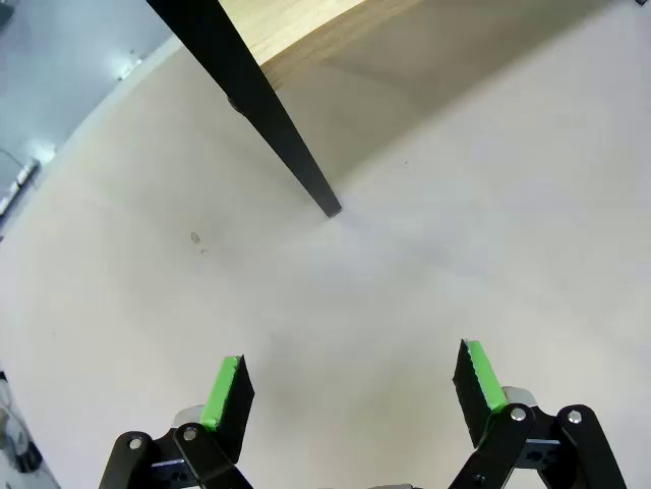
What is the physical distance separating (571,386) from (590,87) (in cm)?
24.0

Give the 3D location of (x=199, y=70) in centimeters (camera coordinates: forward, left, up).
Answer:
(26.4, 11.1, 16.0)

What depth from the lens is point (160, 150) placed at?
10.29 inches

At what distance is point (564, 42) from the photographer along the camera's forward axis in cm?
23.4

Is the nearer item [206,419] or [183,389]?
[206,419]

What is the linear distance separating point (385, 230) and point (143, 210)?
0.602 feet

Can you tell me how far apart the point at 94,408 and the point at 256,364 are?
0.533 ft

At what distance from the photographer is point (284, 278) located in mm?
242

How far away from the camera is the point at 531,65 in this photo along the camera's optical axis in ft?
0.773

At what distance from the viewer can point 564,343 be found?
0.714ft

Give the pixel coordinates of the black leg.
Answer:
[274,117]

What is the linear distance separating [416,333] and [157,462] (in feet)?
0.591

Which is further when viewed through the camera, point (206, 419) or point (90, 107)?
point (90, 107)

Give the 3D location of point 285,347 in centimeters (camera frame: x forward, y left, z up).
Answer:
(23.8, 3.2, -5.6)

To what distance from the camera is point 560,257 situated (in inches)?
8.78

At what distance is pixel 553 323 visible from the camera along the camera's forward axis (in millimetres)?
220

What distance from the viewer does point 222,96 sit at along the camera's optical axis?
10.16 inches

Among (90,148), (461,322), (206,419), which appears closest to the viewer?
(206,419)
